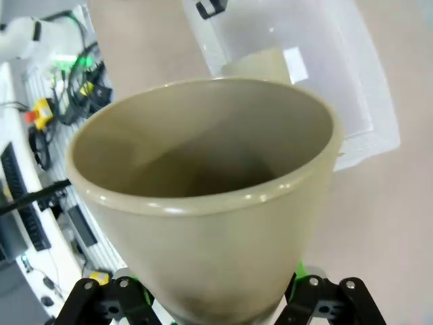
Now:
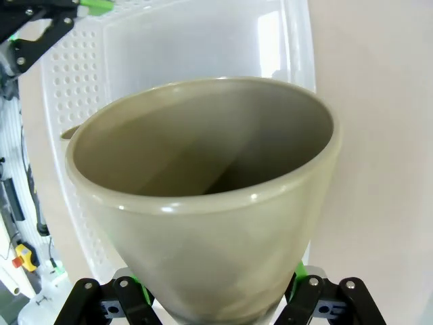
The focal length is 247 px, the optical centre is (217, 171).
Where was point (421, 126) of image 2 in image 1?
[406, 31]
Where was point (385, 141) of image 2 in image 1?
[392, 44]
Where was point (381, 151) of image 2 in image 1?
[393, 49]
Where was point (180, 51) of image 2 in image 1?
[270, 22]
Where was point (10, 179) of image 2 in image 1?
[76, 206]
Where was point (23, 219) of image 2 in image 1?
[95, 242]
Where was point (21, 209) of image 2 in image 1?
[92, 234]
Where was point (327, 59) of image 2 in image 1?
[349, 11]
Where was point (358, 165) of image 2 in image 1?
[385, 59]
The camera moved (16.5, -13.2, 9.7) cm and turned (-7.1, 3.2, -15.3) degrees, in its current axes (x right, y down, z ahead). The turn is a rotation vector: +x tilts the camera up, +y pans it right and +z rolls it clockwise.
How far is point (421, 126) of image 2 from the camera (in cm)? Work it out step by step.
Same point in image 1: (406, 31)
Lens distortion: too large to triangulate
Estimated depth: about 16.2 cm
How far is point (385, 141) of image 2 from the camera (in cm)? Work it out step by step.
Same point in image 1: (392, 44)
Lens distortion: too large to triangulate
Estimated depth: about 17.8 cm
